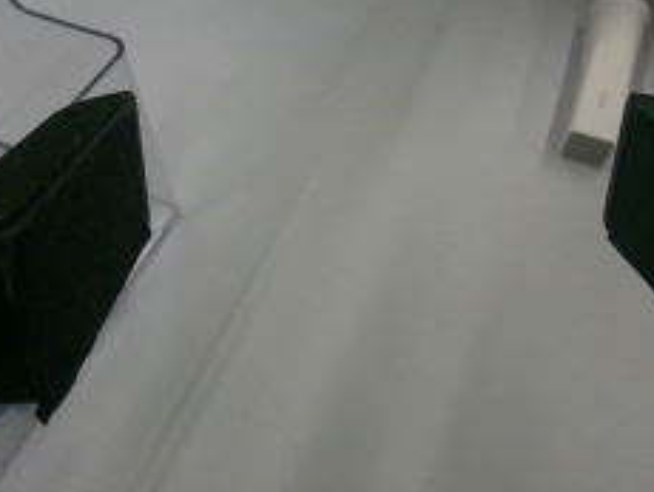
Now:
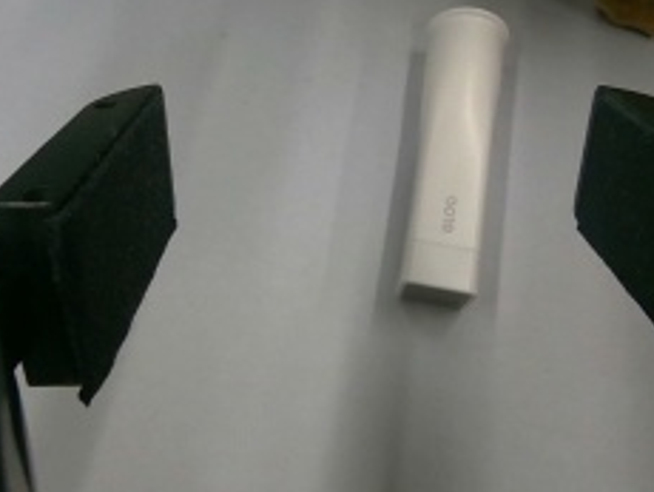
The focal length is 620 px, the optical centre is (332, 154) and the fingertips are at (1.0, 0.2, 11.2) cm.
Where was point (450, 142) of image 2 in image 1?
[607, 59]
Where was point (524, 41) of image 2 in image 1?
out of view
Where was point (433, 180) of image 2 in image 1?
[592, 81]
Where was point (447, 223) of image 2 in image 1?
[601, 103]
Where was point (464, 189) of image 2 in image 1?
[615, 85]
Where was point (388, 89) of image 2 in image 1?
[558, 46]
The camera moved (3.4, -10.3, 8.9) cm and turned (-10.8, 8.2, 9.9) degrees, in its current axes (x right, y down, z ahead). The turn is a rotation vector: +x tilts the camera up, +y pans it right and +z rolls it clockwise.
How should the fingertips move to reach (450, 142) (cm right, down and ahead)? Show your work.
Match in image 1: (607, 59)
Lens distortion: small
Without the rotation = (607, 59) rotated by (10.8, -8.2, -9.9) degrees = (488, -97)
Parallax in y = -97 - 142 = -239 px
Pixels from centre = -97 - 154 = -251 px
Depth = (focal length * move down - pixels from centre * move ahead) / parallax = (620 * (-10.3) - (-251) * 8.9) / (-239) = (-6386 - (-2233.9)) / (-239) = -4152.1 / (-239) = 17.4 cm
Right of the camera = (x - centre x) * depth / focal length = (450 - 332) * 17.4 / 620 = 3.3 cm
Down from the camera = (y - centre y) * depth / focal length = (142 - 154) * 17.4 / 620 = -0.3 cm
From the fingertips = (right, down, depth) - fingertips = (3.3, -0.3, 17.4) - (1.0, 0.2, 11.2) = (2.3, -0.5, 6.2) cm
Between the fingers? no
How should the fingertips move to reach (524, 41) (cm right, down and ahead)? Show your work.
Match in image 1: out of view, so can't triangulate
Depth ≈ 22.2 cm
Right of the camera = (x - centre x) * depth / focal length = (524 - 332) * 22.2 / 620 = 6.9 cm
Down from the camera = (y - centre y) * depth / focal length = (41 - 154) * 22.2 / 620 = -4.0 cm
From the fingertips = (right, down, depth) - fingertips = (6.9, -4.0, 22.2) - (1.0, 0.2, 11.2) = (5.9, -4.2, 11.0) cm
Between the fingers? no
